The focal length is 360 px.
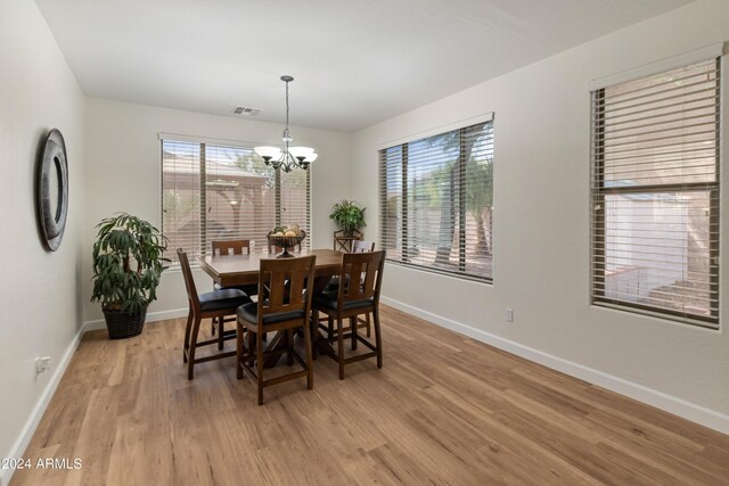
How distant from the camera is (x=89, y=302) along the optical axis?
13.1 feet

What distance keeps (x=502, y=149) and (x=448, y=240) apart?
1186mm

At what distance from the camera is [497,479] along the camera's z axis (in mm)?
1768

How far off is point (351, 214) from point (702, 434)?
422 centimetres

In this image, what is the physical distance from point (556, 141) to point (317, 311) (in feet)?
8.21

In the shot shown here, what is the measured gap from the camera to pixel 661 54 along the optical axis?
239 centimetres

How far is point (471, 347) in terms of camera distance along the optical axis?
351cm

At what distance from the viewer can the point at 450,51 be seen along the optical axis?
292 centimetres

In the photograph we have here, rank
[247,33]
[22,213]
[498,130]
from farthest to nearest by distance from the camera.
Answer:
[498,130] → [247,33] → [22,213]

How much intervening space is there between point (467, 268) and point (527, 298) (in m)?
0.79

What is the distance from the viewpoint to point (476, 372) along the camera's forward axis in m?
2.95

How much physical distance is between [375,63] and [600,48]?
1741 mm

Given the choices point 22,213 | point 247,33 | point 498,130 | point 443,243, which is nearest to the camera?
point 22,213

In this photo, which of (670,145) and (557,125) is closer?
(670,145)

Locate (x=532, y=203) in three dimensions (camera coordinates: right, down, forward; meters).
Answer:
(1.49, -0.35, 3.18)

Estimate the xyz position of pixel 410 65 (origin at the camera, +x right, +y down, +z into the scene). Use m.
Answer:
(0.41, -1.58, 3.18)

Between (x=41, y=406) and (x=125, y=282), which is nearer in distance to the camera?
(x=41, y=406)

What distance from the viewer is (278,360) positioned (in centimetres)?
317

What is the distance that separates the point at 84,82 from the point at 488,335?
4.73 m

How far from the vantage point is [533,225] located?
3.18m

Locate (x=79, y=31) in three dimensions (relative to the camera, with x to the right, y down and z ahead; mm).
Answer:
(-2070, -1537, 2598)

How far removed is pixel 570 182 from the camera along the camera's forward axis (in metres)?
2.89
